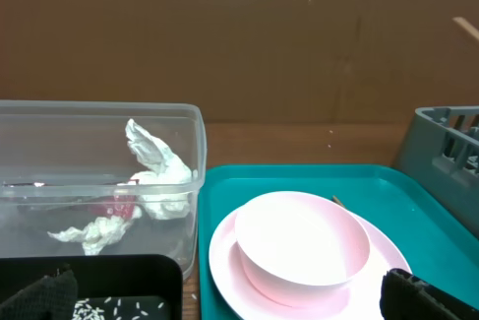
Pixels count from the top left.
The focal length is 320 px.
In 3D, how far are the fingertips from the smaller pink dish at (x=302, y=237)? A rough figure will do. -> Close to 24 cm.
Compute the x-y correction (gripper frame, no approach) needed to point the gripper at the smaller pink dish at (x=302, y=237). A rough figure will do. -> The gripper should go 7 cm right and 13 cm down.
